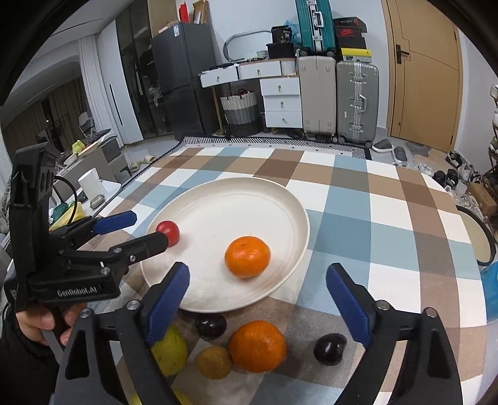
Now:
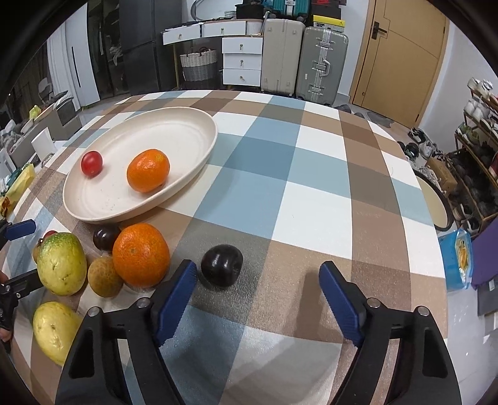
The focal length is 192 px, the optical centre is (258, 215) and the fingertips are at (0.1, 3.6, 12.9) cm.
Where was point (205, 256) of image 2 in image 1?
[318, 344]
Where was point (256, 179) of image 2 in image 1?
[345, 263]
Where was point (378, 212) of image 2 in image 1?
[439, 279]
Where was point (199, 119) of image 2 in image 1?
[282, 196]
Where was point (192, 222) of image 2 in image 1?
[295, 309]
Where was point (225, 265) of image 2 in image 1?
[336, 351]
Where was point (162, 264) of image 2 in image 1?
[284, 356]
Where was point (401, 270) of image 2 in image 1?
[453, 328]
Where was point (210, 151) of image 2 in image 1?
[308, 242]
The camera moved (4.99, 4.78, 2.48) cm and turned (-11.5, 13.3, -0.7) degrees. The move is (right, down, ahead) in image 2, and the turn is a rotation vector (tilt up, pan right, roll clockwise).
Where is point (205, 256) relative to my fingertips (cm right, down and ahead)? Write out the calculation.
In image 1: (318, 344)
Lens distortion: too large to triangulate
Depth ≈ 11.7 cm
Right of the camera = (x - centre x) · depth / focal length = (205 - 258) · 11.7 / 192 = -3.2 cm
Down from the camera = (y - centre y) · depth / focal length = (256 - 215) · 11.7 / 192 = 2.5 cm
Offset = (right, down, depth) - fingertips = (-3.2, 2.5, 11.7) - (0.1, 3.6, 12.9) = (-3.3, -1.1, -1.2) cm
If I closed now, would that point be between the fingertips? maybe
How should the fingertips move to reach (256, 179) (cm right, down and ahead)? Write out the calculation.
In image 1: (345, 263)
Lens distortion: too large to triangulate
Depth ≈ 18.7 cm
Right of the camera = (x - centre x) · depth / focal length = (256 - 258) · 18.7 / 192 = -0.2 cm
Down from the camera = (y - centre y) · depth / focal length = (179 - 215) · 18.7 / 192 = -3.5 cm
Offset = (right, down, depth) - fingertips = (-0.2, -3.5, 18.7) - (0.1, 3.6, 12.9) = (-0.3, -7.1, 5.8) cm
If I closed now, would that point be between the fingertips? no
